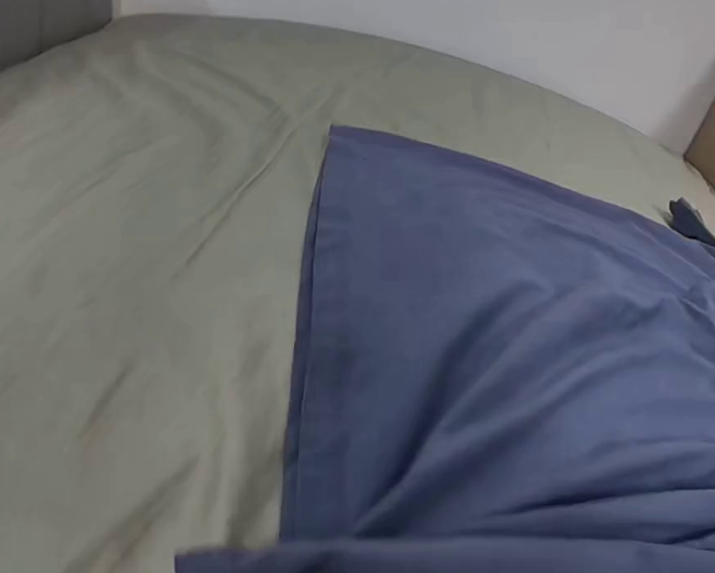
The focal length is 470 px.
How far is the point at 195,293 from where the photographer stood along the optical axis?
250 mm

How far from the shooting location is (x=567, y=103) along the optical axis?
97.4 cm

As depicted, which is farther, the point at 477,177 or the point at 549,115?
the point at 549,115

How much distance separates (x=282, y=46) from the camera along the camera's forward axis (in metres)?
0.748

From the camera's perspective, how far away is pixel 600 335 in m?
0.302

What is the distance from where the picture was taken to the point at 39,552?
128 mm

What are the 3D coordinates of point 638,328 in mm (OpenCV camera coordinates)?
(220, 22, 327)

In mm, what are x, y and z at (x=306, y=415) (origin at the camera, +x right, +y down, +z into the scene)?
(-23, 58, 203)

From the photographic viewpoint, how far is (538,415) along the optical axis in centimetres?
22.7

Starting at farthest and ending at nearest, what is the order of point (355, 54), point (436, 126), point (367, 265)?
point (355, 54) > point (436, 126) > point (367, 265)

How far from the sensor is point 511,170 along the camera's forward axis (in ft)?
1.587

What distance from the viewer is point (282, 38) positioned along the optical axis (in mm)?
813

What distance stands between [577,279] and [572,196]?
6.65 inches

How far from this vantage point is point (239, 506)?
16.4 cm

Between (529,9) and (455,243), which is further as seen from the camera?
(529,9)

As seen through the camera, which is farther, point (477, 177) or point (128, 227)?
point (477, 177)

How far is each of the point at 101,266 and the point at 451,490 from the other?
22.9cm

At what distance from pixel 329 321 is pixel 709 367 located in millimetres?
319

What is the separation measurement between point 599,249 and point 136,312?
0.394m

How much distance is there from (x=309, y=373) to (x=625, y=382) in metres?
0.205

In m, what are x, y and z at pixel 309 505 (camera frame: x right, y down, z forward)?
(-0.019, 0.086, 0.170)

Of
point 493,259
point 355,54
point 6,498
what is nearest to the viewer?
point 6,498

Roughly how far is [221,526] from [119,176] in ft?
0.944
